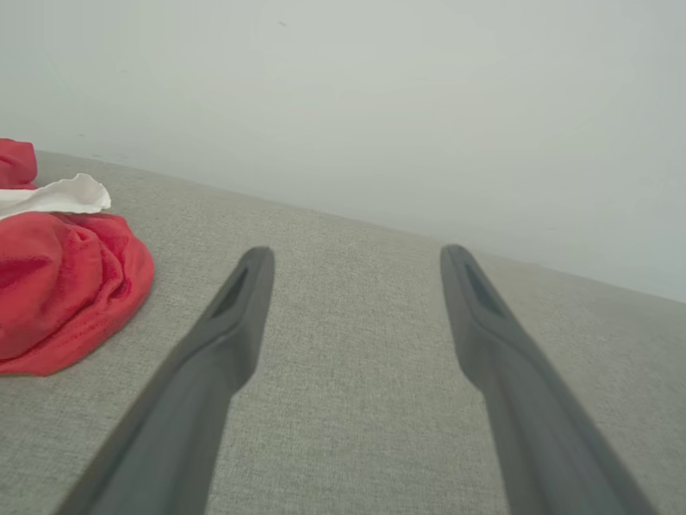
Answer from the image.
1. Which has more distance from the camera: pixel 242,338 or pixel 301,9?
pixel 301,9
2. Which has more distance from the camera: pixel 508,189 or pixel 508,59?
pixel 508,189
3. How far back from the lens is pixel 455,172?
640 mm
4. Give me the depth of pixel 564,90.
562 mm
5. need distance pixel 82,78 to pixel 508,59
606 mm
